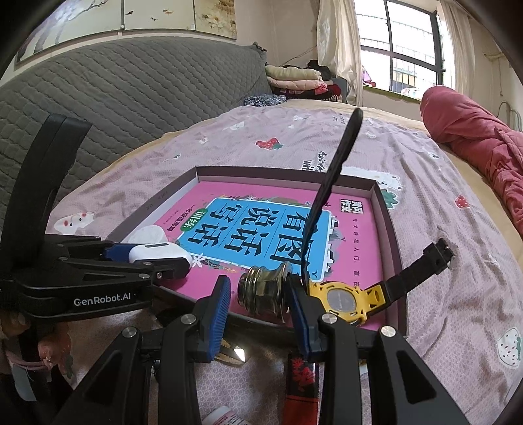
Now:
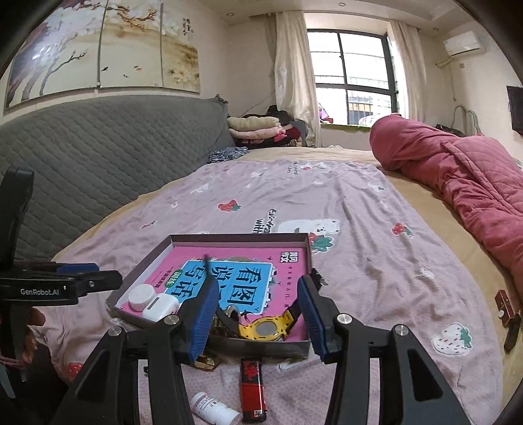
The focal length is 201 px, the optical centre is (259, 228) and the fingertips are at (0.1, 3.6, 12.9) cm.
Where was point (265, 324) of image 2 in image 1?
[341, 294]
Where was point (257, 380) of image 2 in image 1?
[312, 391]
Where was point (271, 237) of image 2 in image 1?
[327, 178]
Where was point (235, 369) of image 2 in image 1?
[276, 368]
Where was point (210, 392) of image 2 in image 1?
[233, 402]
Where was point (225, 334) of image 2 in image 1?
[272, 309]
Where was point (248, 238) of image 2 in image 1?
[297, 175]
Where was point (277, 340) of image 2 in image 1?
[352, 324]
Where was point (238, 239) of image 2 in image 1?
[283, 177]
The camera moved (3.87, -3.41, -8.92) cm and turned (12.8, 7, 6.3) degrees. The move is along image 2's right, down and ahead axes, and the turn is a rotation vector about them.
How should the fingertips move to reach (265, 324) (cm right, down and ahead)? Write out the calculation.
Same point in image 1: (341, 294)
Lens distortion: noticeable, but triangulation still works here
Without the rotation = (341, 294) rotated by (-12.8, -7, -6.3) degrees = (330, 335)
Disparity in x = 330 - 265 = 65 px
Pixels from centre = 330 - 259 = 71 px
Depth = (focal length × move right - pixels from centre × move ahead) / disparity = (201 × 3.87 - 71 × (-8.92)) / 65 = (777.87 - (-633.32)) / 65 = 1411.19 / 65 = 21.7 cm
Right of the camera ≈ 0.7 cm
Down from the camera ≈ 11.2 cm
Offset = (right, down, depth) - fingertips = (0.7, 11.2, 21.7) - (0.1, 3.6, 12.9) = (0.6, 7.6, 8.8) cm
Would closing now pinch that exact spot? no
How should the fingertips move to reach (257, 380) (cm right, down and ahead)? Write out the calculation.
Same point in image 1: (312, 391)
Lens distortion: noticeable, but triangulation still works here
Without the rotation = (312, 391) rotated by (-12.8, -7, -6.3) degrees = (320, 467)
Disparity in y = 467 - 380 = 87 px
Pixels from centre = 467 - 228 = 239 px
Depth = (focal length × move down - pixels from centre × move ahead) / disparity = (201 × (-3.41) - 239 × (-8.92)) / 87 = (-685.41 - (-2131.88)) / 87 = 1446.47 / 87 = 16.6 cm
Right of the camera ≈ -0.3 cm
Down from the camera ≈ 15.7 cm
Offset = (right, down, depth) - fingertips = (-0.3, 15.7, 16.6) - (0.1, 3.6, 12.9) = (-0.4, 12.1, 3.7) cm
Would closing now pinch that exact spot? no
